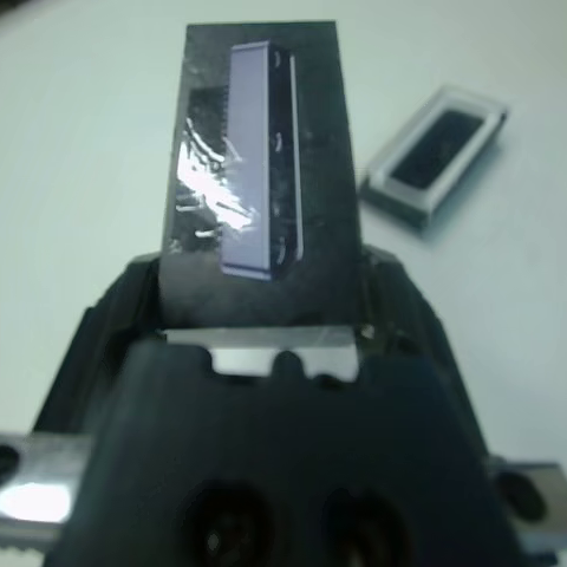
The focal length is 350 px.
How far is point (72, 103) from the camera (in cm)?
32.1
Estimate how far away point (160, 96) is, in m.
0.313
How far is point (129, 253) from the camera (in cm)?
23.6
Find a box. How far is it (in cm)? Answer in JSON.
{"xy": [262, 245], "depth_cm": 9.6}
